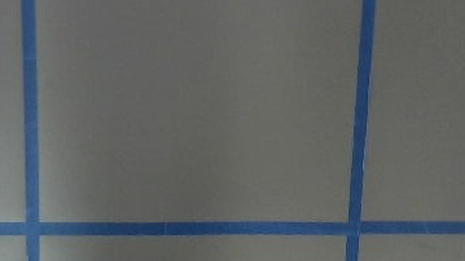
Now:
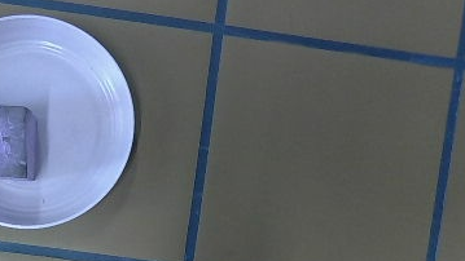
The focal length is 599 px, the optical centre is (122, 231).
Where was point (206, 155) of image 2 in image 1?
[35, 68]
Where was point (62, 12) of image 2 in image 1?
out of view
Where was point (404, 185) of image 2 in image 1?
[315, 75]
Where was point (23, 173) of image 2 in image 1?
out of view
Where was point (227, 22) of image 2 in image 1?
out of view
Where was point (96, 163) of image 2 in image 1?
out of view
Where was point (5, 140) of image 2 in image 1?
out of view
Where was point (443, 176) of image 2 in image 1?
[367, 55]
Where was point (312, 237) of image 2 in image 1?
[195, 162]
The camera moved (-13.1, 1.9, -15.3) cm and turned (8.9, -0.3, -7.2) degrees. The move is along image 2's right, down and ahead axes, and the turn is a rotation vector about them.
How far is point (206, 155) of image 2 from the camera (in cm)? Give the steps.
In image 1: (35, 68)
Lens distortion: small
With the camera's turn undone = (35, 68) rotated by (-8.9, 0.3, 7.2) degrees = (56, 155)
Disparity in x = 56 - 206 = -150 px
Pixels from centre = 56 - 122 = -66 px
Depth = (focal length × move right - pixels from centre × move ahead) / disparity = (599 × (-13.1) - (-66) × (-15.3)) / (-150) = (-7846.9 - 1009.8) / (-150) = -8856.7 / (-150) = 59.0 cm
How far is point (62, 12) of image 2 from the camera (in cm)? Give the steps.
In image 1: out of view, so can't triangulate
Estimated depth ≈ 58.1 cm
